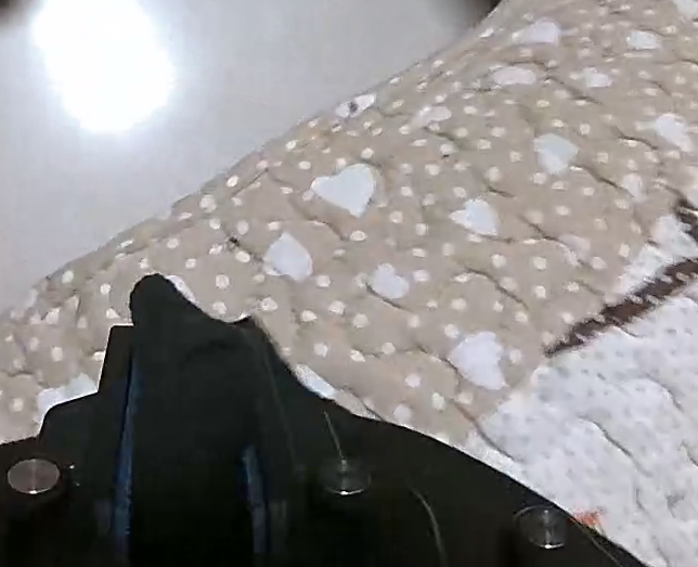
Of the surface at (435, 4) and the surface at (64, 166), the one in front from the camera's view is the surface at (64, 166).
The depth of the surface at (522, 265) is 161 millimetres.
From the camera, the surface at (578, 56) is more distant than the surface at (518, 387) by 43 millimetres.
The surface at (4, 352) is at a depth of 158 millimetres.
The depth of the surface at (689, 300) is 158 millimetres.
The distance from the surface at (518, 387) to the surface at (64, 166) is 396 millimetres.
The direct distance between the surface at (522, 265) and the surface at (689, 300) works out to 48 millimetres.
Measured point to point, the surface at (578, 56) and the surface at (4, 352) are 188 millimetres apart.
